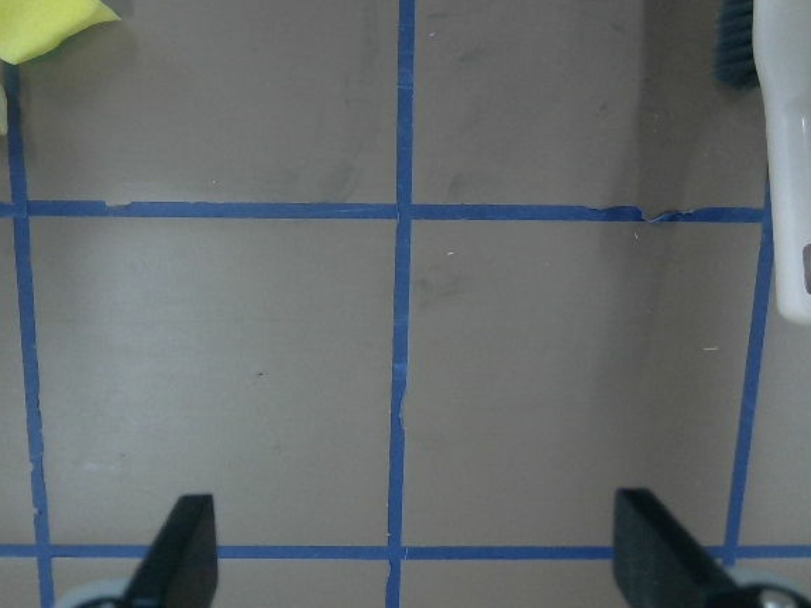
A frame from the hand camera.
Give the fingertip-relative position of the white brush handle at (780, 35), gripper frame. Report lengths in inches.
right: 8.4 / up: 6.5 / forward: 8.0

